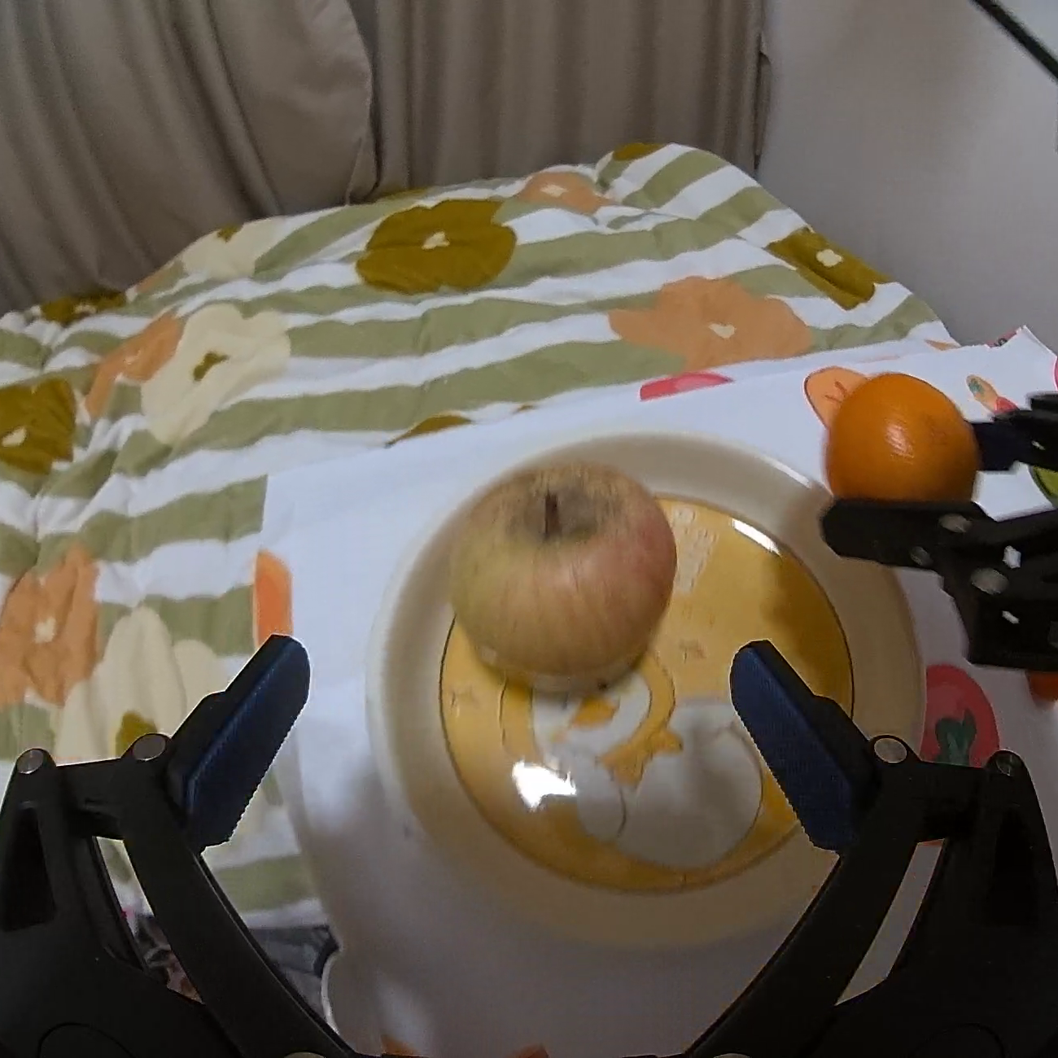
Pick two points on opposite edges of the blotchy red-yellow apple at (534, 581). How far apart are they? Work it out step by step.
Actual size ≈ 6.6 cm
Edge pixels: (448, 581), (674, 581)
Size in the image = 674 − 448 = 226 px
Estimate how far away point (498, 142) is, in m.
0.982
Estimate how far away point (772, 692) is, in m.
0.086
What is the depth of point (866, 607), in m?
0.163
